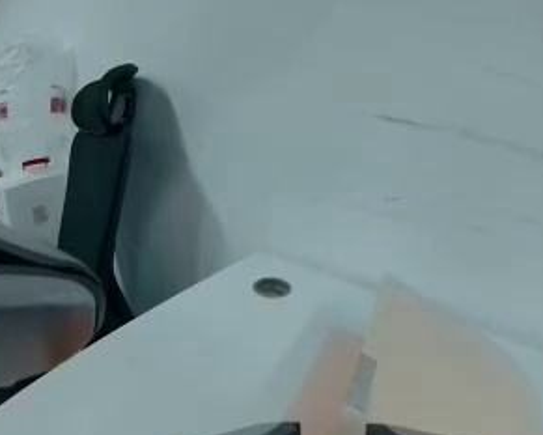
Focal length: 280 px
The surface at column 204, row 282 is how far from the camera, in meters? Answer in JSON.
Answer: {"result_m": 0.488}
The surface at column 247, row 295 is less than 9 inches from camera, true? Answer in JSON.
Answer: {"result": false}
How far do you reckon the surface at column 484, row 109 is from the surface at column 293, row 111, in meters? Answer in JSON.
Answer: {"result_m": 0.320}
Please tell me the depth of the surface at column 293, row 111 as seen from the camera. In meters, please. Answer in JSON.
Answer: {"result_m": 0.520}
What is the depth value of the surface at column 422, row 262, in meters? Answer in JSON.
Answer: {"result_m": 0.437}
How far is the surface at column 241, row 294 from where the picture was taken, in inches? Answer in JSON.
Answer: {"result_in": 18.1}
